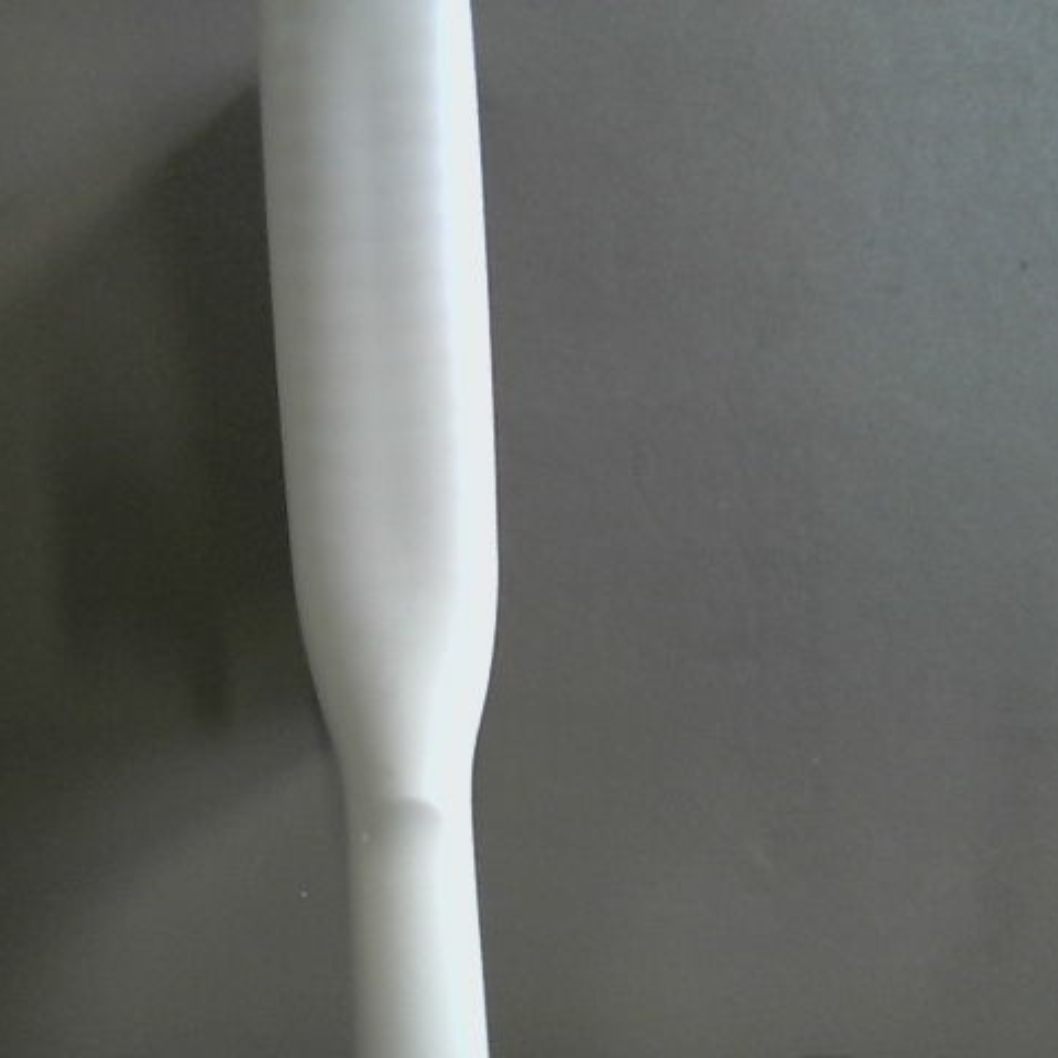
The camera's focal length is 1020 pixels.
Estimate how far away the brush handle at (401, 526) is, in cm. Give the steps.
Physical size ≈ 3.8 cm
Edge pixels: (289, 533), (494, 522)
Size in the image = √((494 − 289)² + (533 − 522)²) = 205 px
Depth = focal length × physical size ÷ size in the image = 1020 × 3.8 ÷ 205 = 18.9 cm
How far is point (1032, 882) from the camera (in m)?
0.241
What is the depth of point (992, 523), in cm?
23.7
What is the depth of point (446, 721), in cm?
18.4
